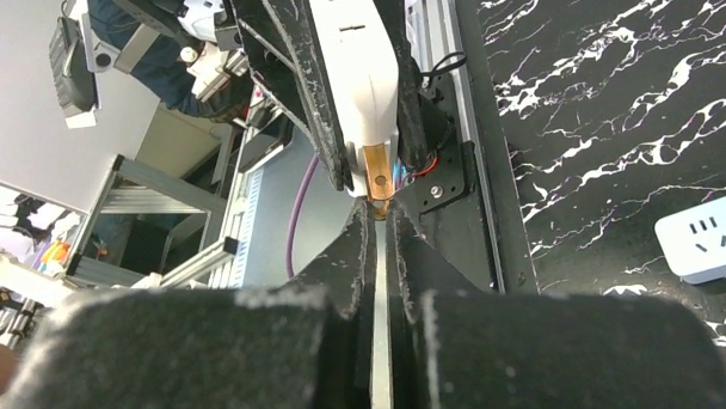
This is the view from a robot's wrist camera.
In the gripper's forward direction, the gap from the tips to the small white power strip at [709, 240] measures 3 inches.
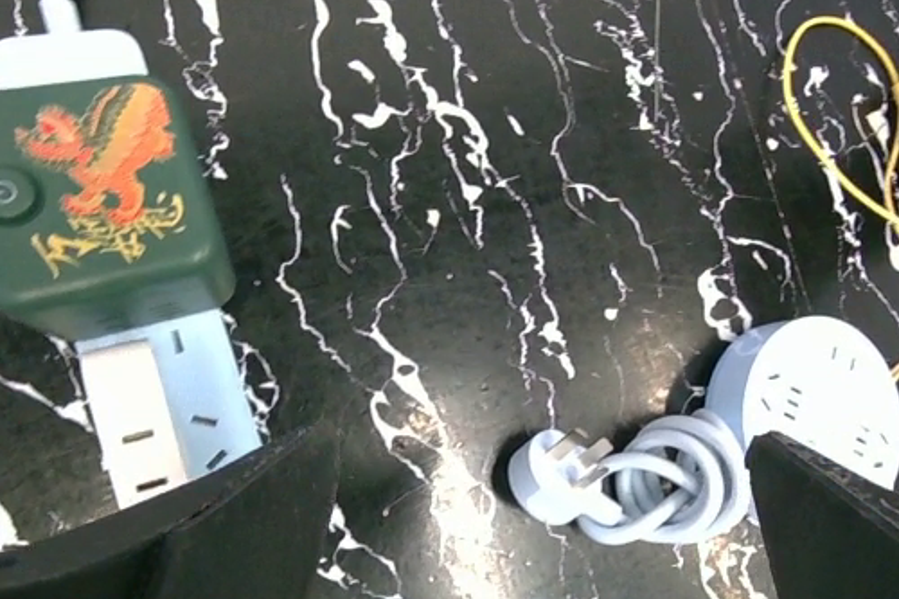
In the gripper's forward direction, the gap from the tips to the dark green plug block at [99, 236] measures 2 inches.
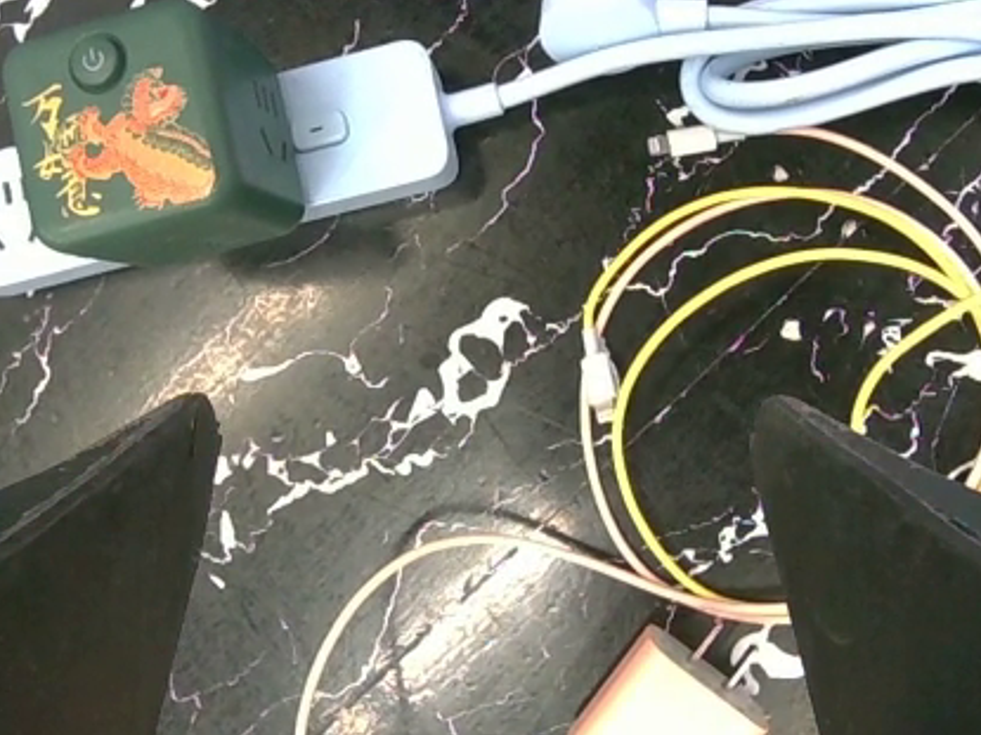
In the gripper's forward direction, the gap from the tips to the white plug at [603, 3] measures 6 inches.
